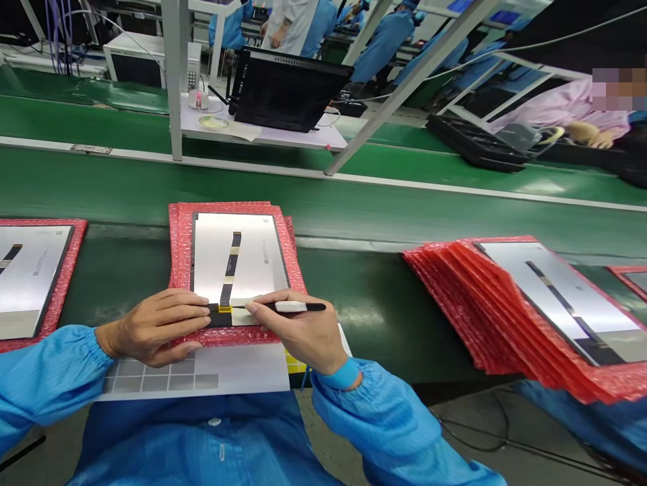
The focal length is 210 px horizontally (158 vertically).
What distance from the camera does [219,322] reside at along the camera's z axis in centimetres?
26.3

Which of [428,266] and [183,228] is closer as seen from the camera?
[183,228]

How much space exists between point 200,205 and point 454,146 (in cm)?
137.2

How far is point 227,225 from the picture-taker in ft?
1.11

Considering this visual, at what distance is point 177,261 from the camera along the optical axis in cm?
27.1

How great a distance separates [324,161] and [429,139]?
96.8cm

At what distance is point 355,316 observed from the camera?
477 millimetres

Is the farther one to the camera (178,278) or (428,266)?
(428,266)

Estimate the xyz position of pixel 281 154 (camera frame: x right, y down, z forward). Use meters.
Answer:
(-0.146, -0.445, 0.816)

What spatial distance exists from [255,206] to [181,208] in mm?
139

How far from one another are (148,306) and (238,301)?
12.0cm

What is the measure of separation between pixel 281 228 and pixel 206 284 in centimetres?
18.8

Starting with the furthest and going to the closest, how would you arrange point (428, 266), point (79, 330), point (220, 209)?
point (428, 266) → point (220, 209) → point (79, 330)

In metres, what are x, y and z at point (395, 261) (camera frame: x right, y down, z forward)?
(0.148, 0.055, 0.627)

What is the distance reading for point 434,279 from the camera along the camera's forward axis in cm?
59.3

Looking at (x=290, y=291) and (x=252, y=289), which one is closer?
(x=290, y=291)

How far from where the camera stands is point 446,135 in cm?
137.4

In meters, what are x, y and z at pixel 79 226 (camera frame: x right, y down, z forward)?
(-0.424, -0.040, 0.249)

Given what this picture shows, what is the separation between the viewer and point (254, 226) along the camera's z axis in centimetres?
36.3

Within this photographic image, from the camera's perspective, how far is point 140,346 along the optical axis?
175 mm

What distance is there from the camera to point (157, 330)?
0.603 ft

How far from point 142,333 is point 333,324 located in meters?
0.21

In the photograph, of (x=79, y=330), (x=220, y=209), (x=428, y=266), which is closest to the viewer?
(x=79, y=330)
